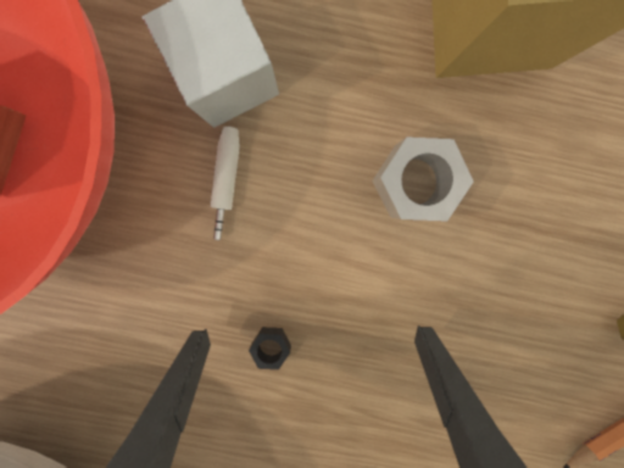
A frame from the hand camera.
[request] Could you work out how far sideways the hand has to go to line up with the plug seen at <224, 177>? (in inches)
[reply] 1.4 inches left to line up with the plug seen at <224, 177>.
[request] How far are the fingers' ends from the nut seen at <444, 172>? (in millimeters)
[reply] That's about 88 millimeters.
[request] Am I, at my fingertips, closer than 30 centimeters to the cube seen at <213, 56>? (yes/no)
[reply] Yes
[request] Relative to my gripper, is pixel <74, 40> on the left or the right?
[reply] Left for pixel <74, 40>.
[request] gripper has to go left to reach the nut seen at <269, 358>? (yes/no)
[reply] Yes
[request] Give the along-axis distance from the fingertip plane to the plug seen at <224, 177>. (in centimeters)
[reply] 3.3 centimeters ahead.
